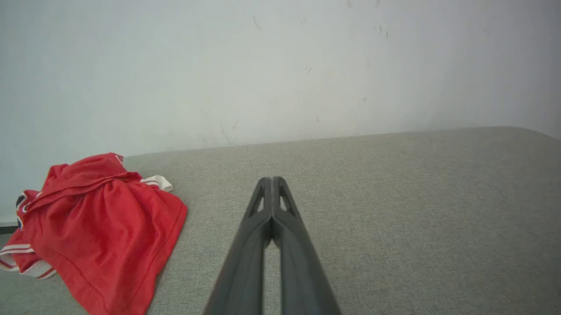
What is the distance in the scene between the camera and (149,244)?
243 millimetres

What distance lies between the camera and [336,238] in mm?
248

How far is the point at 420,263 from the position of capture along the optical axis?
220 millimetres

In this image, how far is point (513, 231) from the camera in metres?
0.243

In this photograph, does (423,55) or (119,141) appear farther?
(119,141)

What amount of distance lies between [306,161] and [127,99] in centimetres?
47.4

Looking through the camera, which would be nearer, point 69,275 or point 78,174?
point 69,275

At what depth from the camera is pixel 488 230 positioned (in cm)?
24.6

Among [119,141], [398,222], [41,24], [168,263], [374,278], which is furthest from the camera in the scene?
[119,141]

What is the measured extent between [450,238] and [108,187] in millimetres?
418

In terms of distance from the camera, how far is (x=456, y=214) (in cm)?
26.8

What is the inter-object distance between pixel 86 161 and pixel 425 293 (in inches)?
17.44

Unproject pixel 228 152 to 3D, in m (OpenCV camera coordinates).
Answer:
(-0.102, 0.002, 0.440)

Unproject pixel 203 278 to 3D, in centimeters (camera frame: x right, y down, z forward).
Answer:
(-7.8, 13.0, 22.0)

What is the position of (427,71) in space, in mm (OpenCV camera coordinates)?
(386, -210, 546)

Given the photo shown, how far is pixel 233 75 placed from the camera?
52.1 centimetres

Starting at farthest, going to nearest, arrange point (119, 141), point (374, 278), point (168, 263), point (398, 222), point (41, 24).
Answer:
point (119, 141) → point (41, 24) → point (398, 222) → point (168, 263) → point (374, 278)

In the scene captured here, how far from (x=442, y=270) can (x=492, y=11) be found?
62.6 cm

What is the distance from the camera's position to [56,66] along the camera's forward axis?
47.4cm

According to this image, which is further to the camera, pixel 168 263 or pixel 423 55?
pixel 423 55

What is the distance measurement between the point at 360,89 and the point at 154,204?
524 mm

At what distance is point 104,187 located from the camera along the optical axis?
27.3 cm

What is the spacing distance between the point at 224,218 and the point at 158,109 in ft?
1.350
